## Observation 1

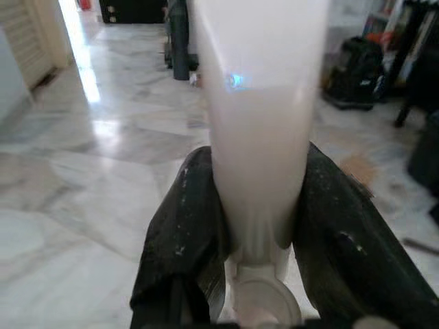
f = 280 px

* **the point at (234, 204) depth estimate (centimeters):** 6
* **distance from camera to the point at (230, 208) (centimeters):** 7
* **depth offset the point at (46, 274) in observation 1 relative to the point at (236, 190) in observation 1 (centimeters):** 80
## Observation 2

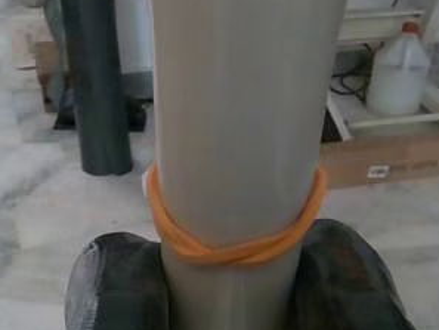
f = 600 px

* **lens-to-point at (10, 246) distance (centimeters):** 123
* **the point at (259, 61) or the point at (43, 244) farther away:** point at (43, 244)
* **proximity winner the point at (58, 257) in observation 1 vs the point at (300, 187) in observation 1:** point at (300, 187) in observation 1
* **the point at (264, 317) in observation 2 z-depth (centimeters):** 9
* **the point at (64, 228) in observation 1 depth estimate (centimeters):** 99
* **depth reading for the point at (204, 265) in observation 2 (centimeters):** 8
